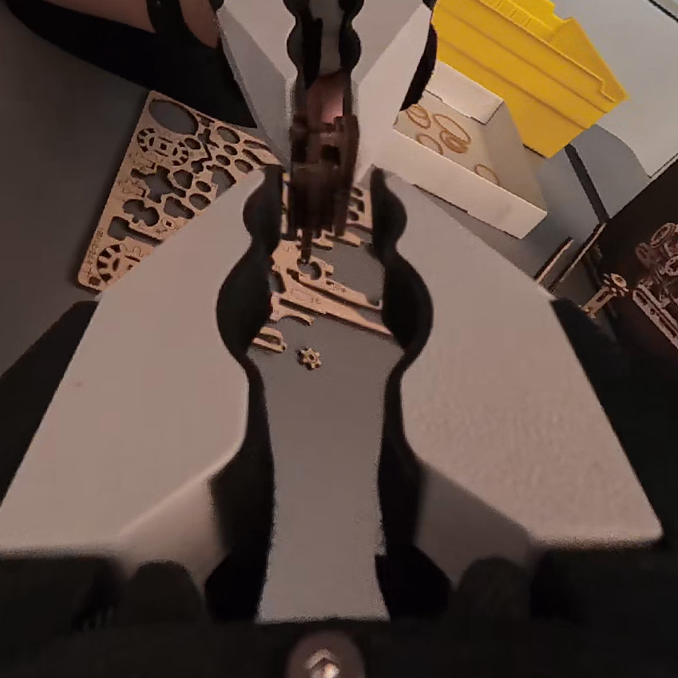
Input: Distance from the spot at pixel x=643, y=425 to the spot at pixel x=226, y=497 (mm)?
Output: 48
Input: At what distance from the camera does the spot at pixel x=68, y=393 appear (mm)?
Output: 81
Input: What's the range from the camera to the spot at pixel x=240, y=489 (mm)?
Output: 76
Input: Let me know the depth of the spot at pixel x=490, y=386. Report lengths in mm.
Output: 82
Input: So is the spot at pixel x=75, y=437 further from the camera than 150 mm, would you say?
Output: No.
